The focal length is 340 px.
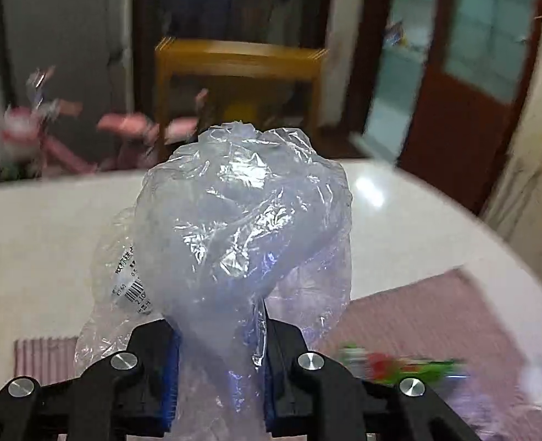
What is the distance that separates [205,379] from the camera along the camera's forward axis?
8.6cm

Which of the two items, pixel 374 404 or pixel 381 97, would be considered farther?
pixel 381 97

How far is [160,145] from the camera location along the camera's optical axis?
73.9 centimetres

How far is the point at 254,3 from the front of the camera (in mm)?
2223

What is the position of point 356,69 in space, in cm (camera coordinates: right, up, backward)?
(77.3, 127.1, -264.3)

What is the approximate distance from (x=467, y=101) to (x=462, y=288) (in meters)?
1.758

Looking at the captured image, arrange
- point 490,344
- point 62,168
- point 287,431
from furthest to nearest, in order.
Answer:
point 62,168 > point 490,344 > point 287,431

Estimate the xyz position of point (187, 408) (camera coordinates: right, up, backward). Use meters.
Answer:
(-0.022, -0.055, -0.085)

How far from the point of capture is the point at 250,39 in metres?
2.418

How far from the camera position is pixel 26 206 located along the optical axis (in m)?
0.418

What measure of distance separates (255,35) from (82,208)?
244.9 cm

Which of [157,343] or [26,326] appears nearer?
[157,343]

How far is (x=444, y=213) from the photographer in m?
0.598

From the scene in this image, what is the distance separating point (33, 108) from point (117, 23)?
0.555 meters

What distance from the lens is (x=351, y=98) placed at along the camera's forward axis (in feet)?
9.256

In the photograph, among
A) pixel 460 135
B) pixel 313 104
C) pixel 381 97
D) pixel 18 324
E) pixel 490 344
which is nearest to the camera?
pixel 18 324

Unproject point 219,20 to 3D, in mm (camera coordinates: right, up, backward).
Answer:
(-334, 1497, -2201)

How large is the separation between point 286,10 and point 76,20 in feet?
5.827

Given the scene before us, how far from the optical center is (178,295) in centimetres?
8.6

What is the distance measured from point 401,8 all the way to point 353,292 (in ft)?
9.249

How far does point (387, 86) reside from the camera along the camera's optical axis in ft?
8.973

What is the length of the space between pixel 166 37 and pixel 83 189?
2.110 metres

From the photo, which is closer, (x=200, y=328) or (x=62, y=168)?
(x=200, y=328)
